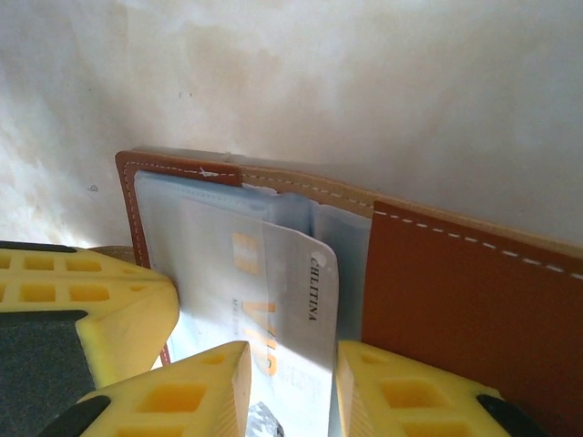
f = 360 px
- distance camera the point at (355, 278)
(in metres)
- 0.084 m
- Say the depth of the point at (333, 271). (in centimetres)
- 8.1 cm
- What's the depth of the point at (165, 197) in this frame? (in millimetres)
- 112 mm
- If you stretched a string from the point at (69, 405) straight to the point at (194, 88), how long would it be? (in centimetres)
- 9.1 cm
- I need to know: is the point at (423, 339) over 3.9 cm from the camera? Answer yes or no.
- yes
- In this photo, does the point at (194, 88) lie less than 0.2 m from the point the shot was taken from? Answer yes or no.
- yes
